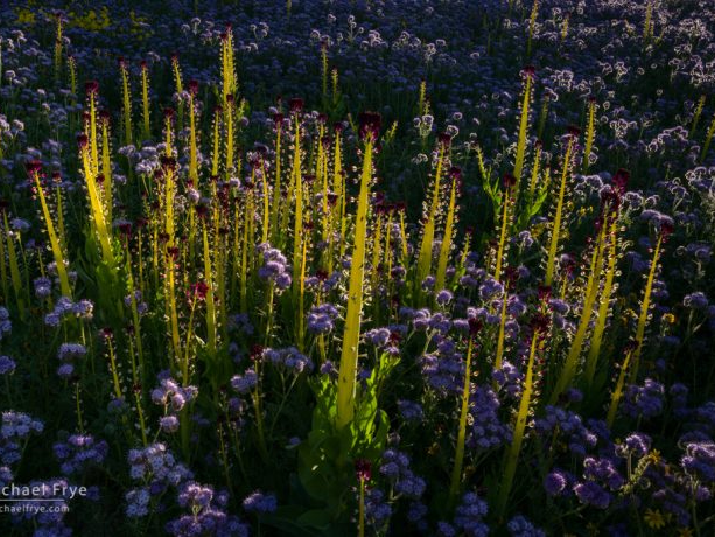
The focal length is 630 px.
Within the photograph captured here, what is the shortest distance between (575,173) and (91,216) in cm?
613

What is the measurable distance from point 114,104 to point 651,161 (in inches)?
323

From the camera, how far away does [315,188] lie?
5.91m

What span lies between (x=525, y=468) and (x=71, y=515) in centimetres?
266

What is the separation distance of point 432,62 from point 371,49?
127cm

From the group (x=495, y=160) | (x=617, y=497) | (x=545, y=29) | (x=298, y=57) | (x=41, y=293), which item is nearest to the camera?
(x=617, y=497)

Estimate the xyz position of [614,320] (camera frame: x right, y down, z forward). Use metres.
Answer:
(2.21, 0.45, 5.48)

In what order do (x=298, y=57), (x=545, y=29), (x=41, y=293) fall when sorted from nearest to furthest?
(x=41, y=293) < (x=298, y=57) < (x=545, y=29)

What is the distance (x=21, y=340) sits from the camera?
14.7 feet

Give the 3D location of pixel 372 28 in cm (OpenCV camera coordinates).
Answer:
(36, -570, 1491)

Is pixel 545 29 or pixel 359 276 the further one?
pixel 545 29

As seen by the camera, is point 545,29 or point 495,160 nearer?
point 495,160

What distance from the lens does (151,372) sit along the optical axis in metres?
4.36

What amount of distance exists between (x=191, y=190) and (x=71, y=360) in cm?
205

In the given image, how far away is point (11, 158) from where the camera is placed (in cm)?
706

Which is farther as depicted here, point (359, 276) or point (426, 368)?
point (426, 368)

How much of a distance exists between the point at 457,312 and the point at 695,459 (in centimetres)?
217

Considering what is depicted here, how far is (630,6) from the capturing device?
18457 mm

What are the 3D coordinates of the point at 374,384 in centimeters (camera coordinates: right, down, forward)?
(9, 61, 329)

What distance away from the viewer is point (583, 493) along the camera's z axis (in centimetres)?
329

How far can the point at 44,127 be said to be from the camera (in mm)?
8165

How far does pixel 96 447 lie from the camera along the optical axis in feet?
11.2

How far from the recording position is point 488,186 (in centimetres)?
637
